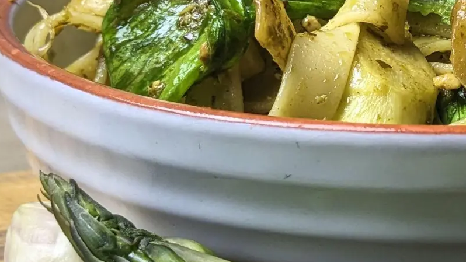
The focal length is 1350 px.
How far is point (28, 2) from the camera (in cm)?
32.4
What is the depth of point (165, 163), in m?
0.25
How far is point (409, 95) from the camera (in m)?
0.27
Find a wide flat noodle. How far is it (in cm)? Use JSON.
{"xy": [389, 85], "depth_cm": 26.6}
